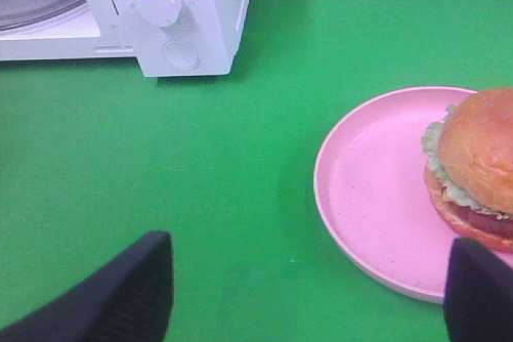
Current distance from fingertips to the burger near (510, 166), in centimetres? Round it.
25 cm
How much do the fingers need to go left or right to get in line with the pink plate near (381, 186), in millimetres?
63 mm to the right
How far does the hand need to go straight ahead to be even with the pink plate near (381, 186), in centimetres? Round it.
29 cm
